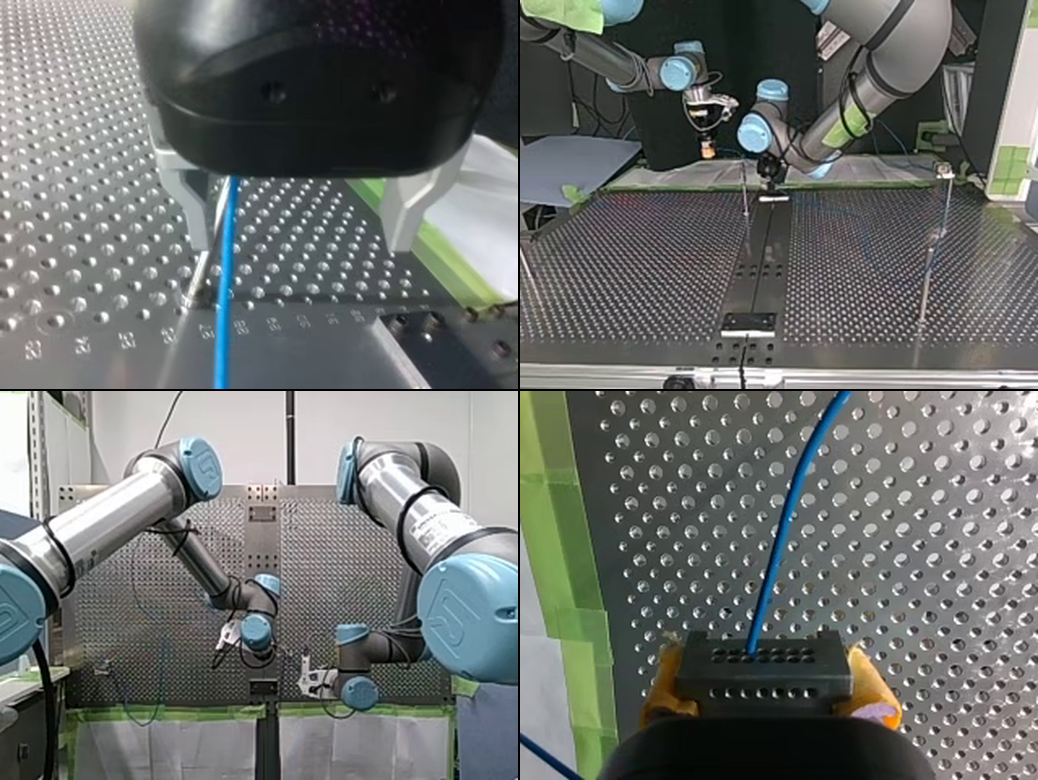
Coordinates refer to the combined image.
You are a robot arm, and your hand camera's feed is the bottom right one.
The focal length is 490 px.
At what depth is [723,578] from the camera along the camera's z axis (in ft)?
1.114

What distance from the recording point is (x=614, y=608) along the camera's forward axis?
1.172 ft

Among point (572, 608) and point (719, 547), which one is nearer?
point (719, 547)

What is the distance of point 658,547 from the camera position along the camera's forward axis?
1.105 feet

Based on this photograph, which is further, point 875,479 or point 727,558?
point 727,558

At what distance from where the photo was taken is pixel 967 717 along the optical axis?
35.7 centimetres

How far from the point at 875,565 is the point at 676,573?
0.137m

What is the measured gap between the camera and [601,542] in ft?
1.116

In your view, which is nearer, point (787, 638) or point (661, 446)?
point (661, 446)

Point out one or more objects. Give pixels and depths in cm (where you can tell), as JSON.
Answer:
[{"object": "green tape", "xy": [562, 554], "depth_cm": 34.7}, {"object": "black connector", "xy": [763, 672]}, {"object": "blue cable", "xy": [787, 519]}]

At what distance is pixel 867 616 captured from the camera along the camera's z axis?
34.3 cm

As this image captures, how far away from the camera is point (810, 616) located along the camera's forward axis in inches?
13.65

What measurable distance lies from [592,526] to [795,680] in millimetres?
269

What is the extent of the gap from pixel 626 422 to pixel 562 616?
6.07 inches

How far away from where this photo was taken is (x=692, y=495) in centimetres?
32.2

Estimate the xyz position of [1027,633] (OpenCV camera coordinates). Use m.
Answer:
(0.164, 0.032, 0.331)

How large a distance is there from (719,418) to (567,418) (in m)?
0.101

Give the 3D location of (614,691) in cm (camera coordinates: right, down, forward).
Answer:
(-13.2, 8.5, 38.3)
